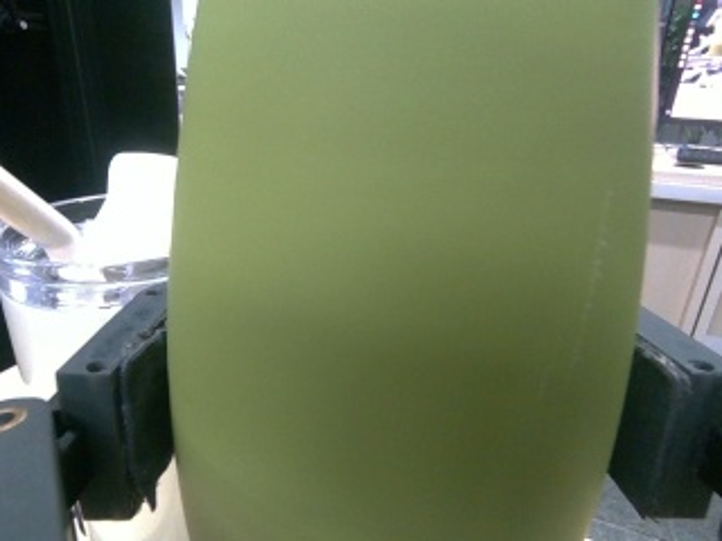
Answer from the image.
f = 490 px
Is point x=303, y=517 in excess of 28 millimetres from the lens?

Yes.

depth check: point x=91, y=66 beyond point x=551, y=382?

Yes.

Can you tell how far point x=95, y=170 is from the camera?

1230 millimetres.

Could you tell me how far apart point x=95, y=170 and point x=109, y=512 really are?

1363 millimetres.

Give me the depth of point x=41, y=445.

57 millimetres.

